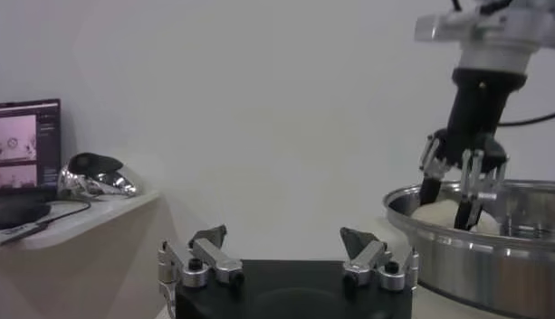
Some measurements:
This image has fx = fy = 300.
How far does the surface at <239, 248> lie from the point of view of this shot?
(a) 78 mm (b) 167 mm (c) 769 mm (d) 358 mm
c
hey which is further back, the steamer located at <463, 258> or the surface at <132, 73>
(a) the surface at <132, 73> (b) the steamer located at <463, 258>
a
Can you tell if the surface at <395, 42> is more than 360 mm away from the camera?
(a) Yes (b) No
a
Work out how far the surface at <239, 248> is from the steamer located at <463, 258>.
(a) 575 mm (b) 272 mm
a
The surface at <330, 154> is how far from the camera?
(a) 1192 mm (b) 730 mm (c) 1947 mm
b
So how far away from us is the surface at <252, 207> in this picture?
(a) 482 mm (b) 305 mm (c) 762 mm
c
